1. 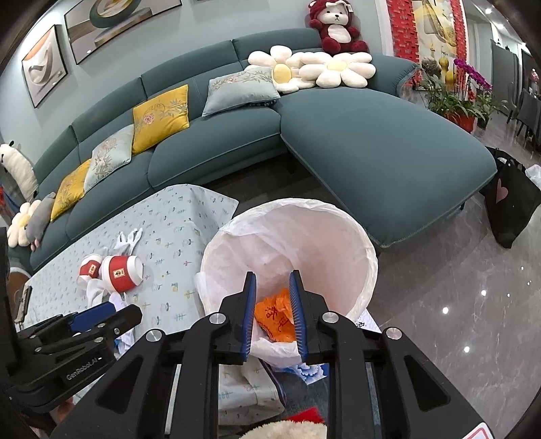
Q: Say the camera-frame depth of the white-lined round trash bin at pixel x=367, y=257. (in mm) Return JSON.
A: {"estimate_mm": 255}
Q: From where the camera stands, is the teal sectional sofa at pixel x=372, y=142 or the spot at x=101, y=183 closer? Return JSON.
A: {"estimate": "teal sectional sofa at pixel x=372, y=142"}
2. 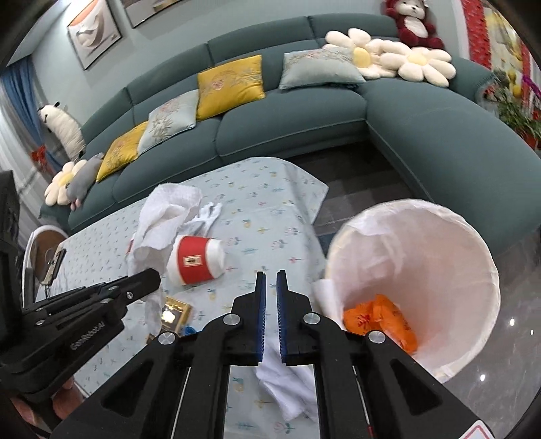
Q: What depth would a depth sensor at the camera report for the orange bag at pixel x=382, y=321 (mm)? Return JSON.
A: {"estimate_mm": 311}
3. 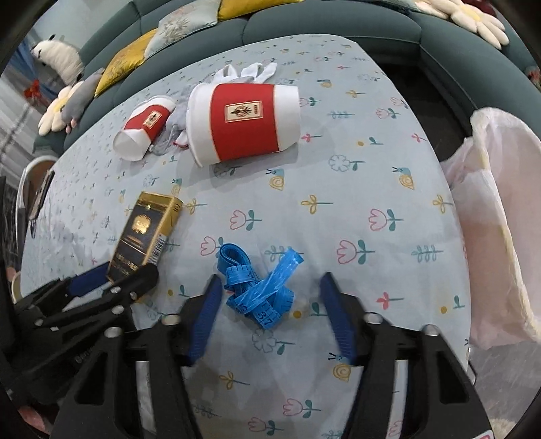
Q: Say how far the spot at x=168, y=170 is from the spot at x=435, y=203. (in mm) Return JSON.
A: {"estimate_mm": 239}
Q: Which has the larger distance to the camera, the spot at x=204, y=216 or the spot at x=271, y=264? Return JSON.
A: {"estimate": "spot at x=204, y=216"}
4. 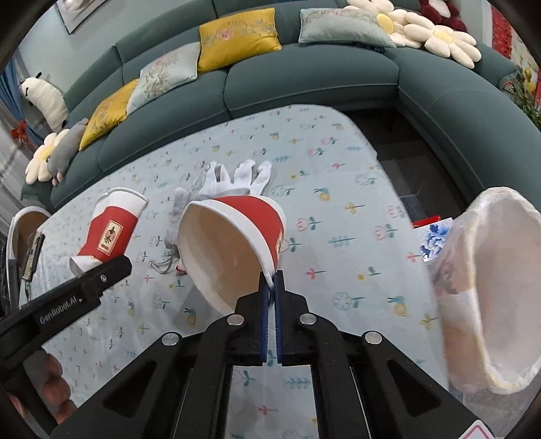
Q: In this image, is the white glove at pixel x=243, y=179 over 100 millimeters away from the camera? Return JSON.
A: {"estimate": true}
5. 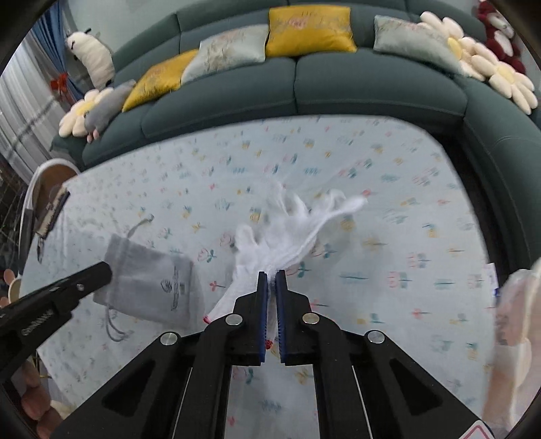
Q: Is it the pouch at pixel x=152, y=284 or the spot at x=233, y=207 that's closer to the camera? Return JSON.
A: {"estimate": "pouch at pixel x=152, y=284"}
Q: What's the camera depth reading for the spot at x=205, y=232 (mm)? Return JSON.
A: {"estimate_mm": 233}
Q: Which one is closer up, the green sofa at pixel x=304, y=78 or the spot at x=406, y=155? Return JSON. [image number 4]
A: {"estimate": "green sofa at pixel x=304, y=78"}
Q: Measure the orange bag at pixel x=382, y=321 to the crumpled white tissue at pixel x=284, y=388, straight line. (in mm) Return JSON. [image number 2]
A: {"estimate_mm": 226}
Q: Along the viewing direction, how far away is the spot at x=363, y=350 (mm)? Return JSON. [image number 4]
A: {"estimate_mm": 60}
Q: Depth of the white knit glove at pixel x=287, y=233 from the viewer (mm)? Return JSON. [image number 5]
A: {"estimate_mm": 188}
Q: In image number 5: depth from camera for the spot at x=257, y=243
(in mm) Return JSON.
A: {"estimate_mm": 193}
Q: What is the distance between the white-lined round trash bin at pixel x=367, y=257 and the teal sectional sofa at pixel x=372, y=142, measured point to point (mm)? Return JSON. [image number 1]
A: {"estimate_mm": 450}
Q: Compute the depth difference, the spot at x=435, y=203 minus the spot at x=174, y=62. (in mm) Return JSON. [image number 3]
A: {"estimate_mm": -457}
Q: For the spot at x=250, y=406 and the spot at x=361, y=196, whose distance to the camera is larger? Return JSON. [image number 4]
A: {"estimate": "spot at x=361, y=196"}
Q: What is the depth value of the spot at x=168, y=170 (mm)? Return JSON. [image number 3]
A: {"estimate_mm": 193}
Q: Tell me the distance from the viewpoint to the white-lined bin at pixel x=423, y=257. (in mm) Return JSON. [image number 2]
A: {"estimate_mm": 302}
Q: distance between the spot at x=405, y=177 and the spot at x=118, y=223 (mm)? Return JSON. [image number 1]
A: {"estimate_mm": 804}
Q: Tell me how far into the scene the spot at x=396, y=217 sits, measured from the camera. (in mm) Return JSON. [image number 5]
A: {"estimate_mm": 190}
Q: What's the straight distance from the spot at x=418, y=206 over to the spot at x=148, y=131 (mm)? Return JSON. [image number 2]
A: {"estimate_mm": 1306}
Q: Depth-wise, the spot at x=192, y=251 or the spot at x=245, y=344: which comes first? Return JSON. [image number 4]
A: {"estimate": "spot at x=245, y=344"}
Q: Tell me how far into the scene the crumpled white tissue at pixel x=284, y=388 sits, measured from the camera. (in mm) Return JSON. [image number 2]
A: {"estimate_mm": 180}
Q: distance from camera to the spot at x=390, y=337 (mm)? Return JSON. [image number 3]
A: {"estimate_mm": 63}
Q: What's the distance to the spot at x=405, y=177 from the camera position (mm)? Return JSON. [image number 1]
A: {"estimate_mm": 445}
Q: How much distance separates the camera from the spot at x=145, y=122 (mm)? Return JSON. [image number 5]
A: {"estimate_mm": 745}
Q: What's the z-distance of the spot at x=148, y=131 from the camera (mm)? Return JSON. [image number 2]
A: {"estimate_mm": 987}
